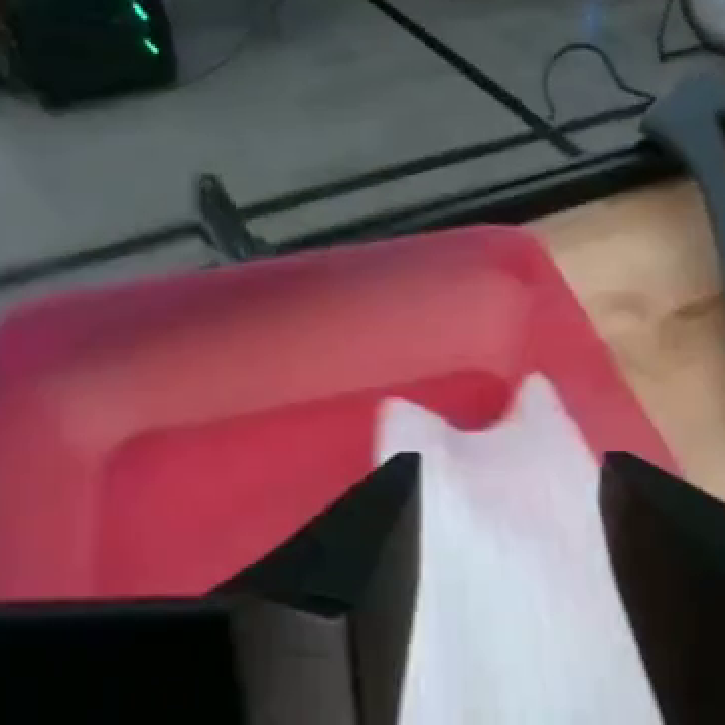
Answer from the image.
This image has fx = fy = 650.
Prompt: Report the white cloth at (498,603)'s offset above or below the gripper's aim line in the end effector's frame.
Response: 0.09 m down

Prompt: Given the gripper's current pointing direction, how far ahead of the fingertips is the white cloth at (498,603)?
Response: 0.08 m

